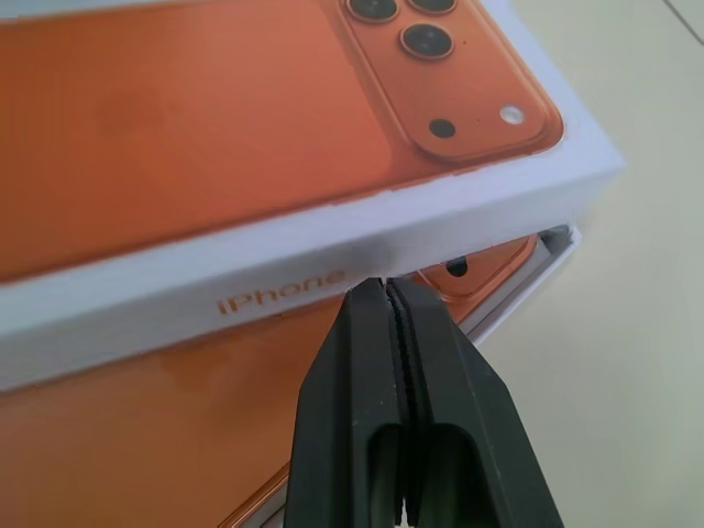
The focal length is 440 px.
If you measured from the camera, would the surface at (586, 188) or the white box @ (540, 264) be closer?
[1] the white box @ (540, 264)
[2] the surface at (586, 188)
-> 2
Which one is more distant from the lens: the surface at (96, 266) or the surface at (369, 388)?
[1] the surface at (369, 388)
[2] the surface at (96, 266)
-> 2
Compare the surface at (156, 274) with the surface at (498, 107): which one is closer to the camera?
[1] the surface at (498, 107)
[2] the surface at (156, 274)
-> 2
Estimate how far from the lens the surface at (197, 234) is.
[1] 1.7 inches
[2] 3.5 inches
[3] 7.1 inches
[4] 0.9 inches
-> 2
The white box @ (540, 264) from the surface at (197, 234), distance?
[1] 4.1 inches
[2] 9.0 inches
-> 1
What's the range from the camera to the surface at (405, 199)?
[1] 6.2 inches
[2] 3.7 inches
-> 2
